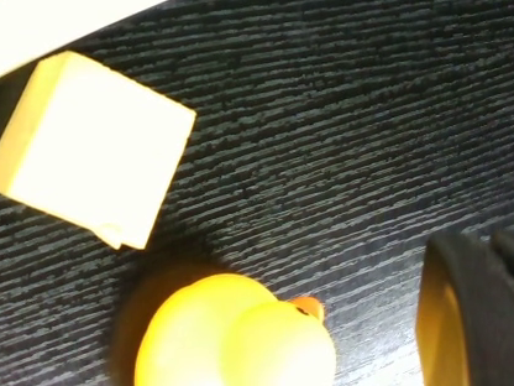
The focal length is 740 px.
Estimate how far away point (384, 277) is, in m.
0.246
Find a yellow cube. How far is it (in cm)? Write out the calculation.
Pixel: (90, 145)
Edges: (61, 216), (127, 78)
Size in the image = √((127 − 61)² + (216 − 78)²) = 153 px
Physical size ≈ 3.5 cm
Distance = focal length × physical size / size in the image = 740 × 3.5 / 153 = 16.9 cm
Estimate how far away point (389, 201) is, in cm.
24.9
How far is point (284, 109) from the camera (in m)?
0.234
